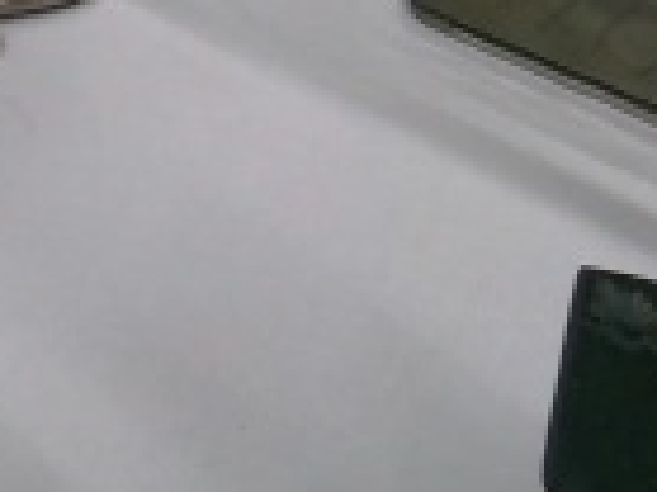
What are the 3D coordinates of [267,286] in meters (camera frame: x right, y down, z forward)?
(-0.010, 0.007, 0.173)

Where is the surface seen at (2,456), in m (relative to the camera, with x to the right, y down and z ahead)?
(-0.048, 0.031, 0.146)

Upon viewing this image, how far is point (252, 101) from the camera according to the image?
20.3cm

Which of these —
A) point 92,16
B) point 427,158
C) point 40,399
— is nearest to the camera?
point 40,399

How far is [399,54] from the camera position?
0.705 feet

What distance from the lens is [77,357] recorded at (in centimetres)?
15.9

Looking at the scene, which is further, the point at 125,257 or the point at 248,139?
the point at 248,139

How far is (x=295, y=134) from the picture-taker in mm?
197

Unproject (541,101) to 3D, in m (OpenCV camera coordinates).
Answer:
(0.038, -0.027, 0.208)

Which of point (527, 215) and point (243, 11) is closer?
point (527, 215)

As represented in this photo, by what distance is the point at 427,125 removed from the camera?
202 millimetres

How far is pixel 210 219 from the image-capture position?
0.181 metres

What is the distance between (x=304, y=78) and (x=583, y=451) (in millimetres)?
125

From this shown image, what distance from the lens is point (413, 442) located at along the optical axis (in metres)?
0.156

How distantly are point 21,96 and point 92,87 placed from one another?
0.014 metres

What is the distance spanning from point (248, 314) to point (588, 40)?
0.276 ft

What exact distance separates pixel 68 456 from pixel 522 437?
0.065 metres

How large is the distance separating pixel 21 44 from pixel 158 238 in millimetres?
63

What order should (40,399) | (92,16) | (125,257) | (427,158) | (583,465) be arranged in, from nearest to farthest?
(583,465) < (40,399) < (125,257) < (427,158) < (92,16)

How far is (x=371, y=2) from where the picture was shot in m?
0.226

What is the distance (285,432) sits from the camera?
0.155 metres

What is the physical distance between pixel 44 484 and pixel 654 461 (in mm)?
87
